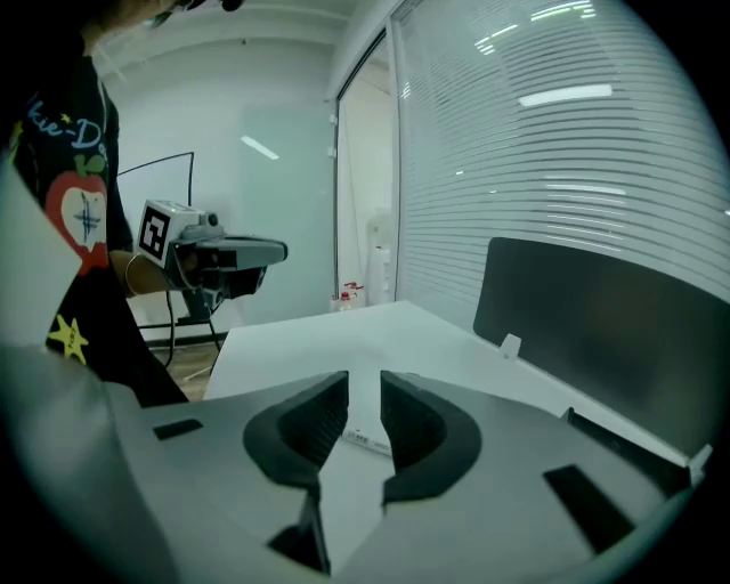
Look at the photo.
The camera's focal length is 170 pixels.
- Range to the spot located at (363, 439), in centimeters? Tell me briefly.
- Depth: 17.6 centimetres.
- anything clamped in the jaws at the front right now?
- nothing clearly held, jaws are open
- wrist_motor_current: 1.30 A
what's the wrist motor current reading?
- The wrist motor current reads 1.30 A.
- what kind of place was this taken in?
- It looks like an indoor office-type room with a white table and a glass partition.
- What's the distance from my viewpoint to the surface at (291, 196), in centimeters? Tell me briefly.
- Looks like 127.7 centimetres.
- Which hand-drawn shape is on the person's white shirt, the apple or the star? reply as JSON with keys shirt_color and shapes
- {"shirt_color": "black, not white", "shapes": ["apple", "star"]}
